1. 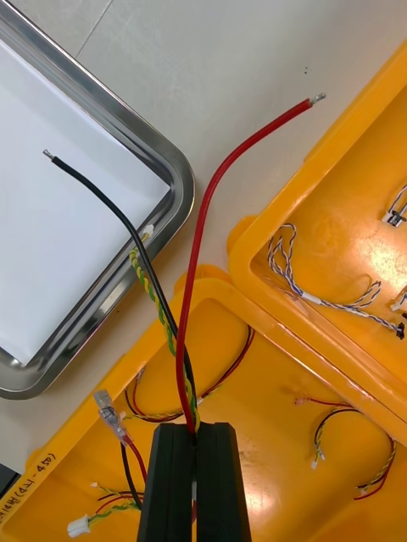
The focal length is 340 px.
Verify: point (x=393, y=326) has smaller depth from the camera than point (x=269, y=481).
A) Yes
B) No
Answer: A) Yes
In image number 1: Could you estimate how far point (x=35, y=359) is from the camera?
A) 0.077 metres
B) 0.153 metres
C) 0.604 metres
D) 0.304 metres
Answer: D) 0.304 metres
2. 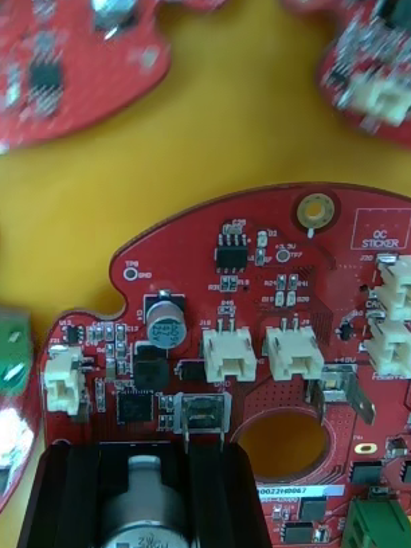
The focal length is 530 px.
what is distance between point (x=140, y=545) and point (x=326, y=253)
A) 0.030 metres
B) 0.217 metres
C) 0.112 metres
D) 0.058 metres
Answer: D) 0.058 metres
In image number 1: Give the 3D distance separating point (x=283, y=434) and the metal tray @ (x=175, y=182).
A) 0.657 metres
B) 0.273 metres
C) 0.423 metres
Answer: B) 0.273 metres
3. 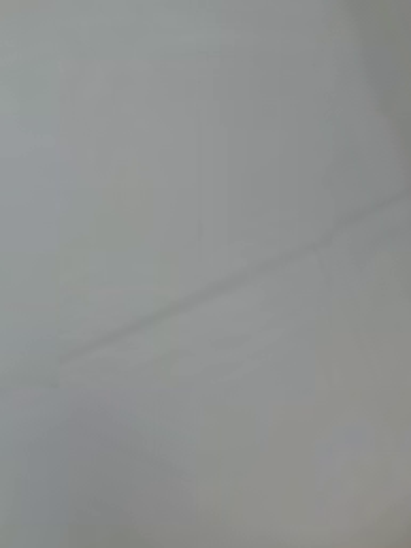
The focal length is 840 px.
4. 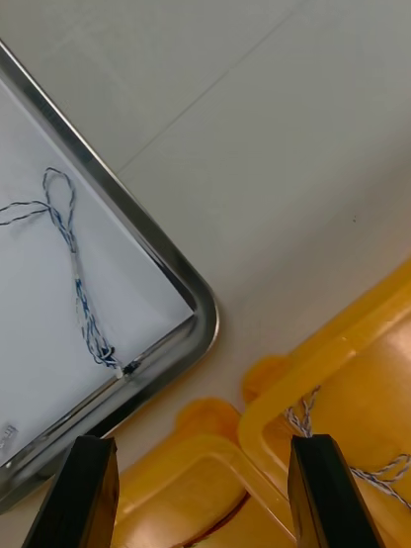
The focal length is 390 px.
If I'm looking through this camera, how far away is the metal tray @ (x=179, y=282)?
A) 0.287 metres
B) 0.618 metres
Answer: A) 0.287 metres
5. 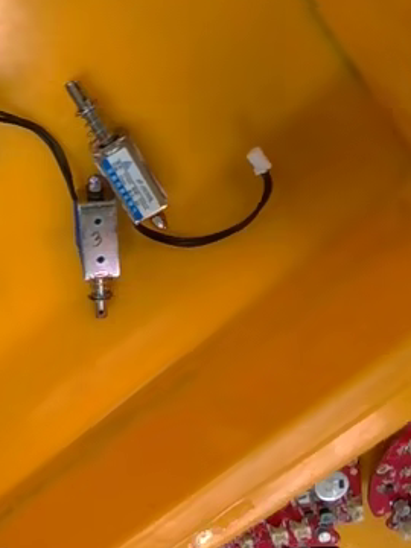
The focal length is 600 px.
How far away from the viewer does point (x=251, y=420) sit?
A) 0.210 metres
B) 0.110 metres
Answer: A) 0.210 metres
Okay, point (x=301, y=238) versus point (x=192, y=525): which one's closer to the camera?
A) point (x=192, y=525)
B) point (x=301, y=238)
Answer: A) point (x=192, y=525)
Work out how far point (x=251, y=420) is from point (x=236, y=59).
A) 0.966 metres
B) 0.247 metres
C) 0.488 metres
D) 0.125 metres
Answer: D) 0.125 metres
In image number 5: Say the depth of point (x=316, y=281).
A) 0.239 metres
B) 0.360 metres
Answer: A) 0.239 metres
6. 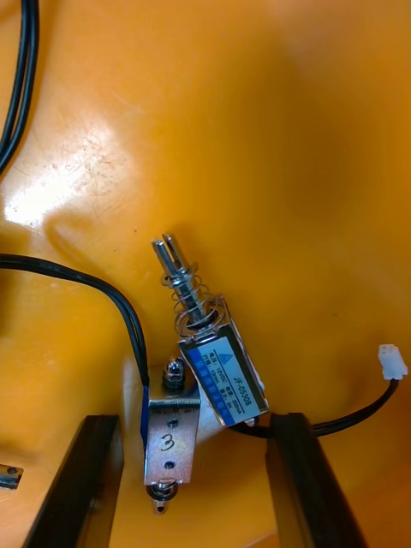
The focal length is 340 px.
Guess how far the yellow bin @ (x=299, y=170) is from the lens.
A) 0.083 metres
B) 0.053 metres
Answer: A) 0.083 metres
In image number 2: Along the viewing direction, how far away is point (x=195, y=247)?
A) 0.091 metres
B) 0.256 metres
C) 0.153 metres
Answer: A) 0.091 metres
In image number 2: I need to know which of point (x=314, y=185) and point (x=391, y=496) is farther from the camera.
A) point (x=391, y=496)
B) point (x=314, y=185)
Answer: A) point (x=391, y=496)
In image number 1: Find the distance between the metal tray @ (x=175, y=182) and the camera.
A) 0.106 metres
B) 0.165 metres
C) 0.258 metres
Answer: C) 0.258 metres
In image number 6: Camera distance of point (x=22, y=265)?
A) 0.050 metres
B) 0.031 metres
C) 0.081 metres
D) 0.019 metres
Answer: C) 0.081 metres
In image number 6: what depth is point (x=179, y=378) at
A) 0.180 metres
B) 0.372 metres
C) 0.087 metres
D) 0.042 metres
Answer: C) 0.087 metres
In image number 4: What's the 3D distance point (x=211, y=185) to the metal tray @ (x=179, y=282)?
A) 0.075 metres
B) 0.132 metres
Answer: A) 0.075 metres
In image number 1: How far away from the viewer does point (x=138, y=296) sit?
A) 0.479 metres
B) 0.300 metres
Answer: B) 0.300 metres
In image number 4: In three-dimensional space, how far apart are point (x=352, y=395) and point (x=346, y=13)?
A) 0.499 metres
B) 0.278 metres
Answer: B) 0.278 metres
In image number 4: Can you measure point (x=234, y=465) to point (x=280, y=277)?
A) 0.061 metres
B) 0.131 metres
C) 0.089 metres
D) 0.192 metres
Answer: B) 0.131 metres
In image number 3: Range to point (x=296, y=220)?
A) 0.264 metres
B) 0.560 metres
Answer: A) 0.264 metres
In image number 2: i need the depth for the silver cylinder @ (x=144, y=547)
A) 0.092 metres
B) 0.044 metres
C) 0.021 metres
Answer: A) 0.092 metres
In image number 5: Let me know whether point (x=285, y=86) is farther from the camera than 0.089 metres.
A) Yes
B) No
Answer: A) Yes
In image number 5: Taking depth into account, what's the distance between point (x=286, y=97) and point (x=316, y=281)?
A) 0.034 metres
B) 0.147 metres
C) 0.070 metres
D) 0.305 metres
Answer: C) 0.070 metres
